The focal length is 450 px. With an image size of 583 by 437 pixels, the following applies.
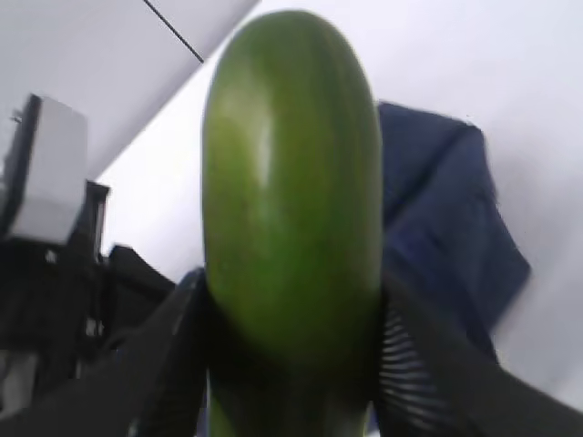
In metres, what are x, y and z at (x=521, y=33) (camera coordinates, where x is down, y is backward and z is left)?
(-0.168, -0.447, -0.226)

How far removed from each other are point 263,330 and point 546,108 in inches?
16.14

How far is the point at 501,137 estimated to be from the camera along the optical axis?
41.4 centimetres

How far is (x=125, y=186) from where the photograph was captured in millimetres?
646

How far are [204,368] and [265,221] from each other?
4.1 centimetres

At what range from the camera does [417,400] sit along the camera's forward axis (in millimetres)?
73

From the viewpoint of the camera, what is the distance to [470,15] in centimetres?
48.4

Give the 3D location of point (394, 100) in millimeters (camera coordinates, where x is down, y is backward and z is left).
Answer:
(-110, -486, -110)

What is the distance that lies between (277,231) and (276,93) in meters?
0.03

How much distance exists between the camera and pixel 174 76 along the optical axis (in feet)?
2.35

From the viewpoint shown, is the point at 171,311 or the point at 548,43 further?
the point at 548,43

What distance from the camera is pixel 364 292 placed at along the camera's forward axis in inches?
3.49

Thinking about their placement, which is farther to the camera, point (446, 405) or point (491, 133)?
point (491, 133)

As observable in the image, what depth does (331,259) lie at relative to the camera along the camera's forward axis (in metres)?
0.08

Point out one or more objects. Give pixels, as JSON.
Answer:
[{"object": "lunch bag", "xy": [446, 219]}]

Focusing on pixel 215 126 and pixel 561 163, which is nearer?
pixel 215 126

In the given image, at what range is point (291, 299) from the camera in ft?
0.27
